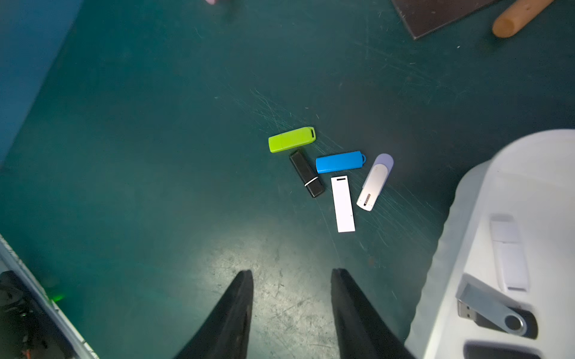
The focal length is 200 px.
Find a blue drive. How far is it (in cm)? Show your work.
Pixel: (340, 161)
Opposite edges: (316, 166), (365, 158)
Size in the image = √((365 - 316)² + (166 - 158)²) = 50 px
Physical size ≈ 5.5 cm
Depth = focal length × physical size / size in the image = 200 × 5.5 / 50 = 22.0 cm
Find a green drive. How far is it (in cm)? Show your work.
Pixel: (292, 139)
Opposite edges: (268, 146), (315, 132)
Size in the image = √((315 - 268)² + (146 - 132)²) = 49 px
Physical size ≈ 5.9 cm
Depth = focal length × physical size / size in the image = 200 × 5.9 / 49 = 24.1 cm
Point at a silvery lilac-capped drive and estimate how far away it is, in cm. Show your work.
Pixel: (375, 182)
Opposite edges: (362, 208), (388, 154)
Size in the image = √((388 - 362)² + (208 - 154)²) = 60 px
Physical size ≈ 6.2 cm
Depth = focal length × physical size / size in the image = 200 × 6.2 / 60 = 20.7 cm
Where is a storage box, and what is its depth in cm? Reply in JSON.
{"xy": [460, 217], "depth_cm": 16.0}
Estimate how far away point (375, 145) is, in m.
0.23
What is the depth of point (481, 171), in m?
0.16
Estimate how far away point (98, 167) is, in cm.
32.6
